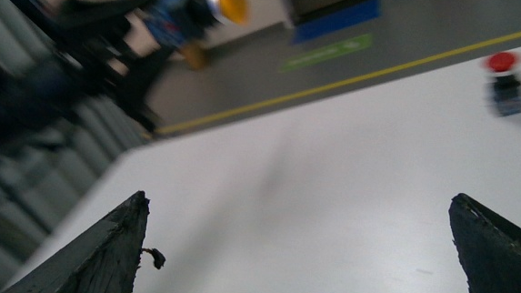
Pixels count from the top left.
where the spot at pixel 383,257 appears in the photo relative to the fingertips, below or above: Below.
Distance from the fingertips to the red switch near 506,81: 44 cm.
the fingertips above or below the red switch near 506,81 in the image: Below.
